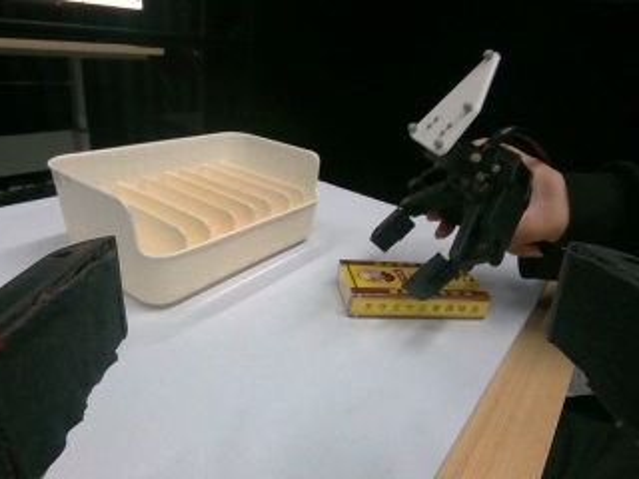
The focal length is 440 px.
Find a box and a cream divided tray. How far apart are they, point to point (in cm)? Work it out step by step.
Box: pixel (370, 280), depth ~ 36.9 cm
Cream divided tray: pixel (202, 200), depth ~ 38.7 cm
Gap in the image plane ~ 16.2 cm
Depth gap = 38.7 - 36.9 = 1.8 cm
Distance = sqrt(gap in the image plane**2 + depth gap**2) = sqrt(16.2**2 + 1.8**2) = 16.3 cm
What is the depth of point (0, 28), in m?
1.05
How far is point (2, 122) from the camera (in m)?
1.73
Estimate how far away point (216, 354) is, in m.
0.30
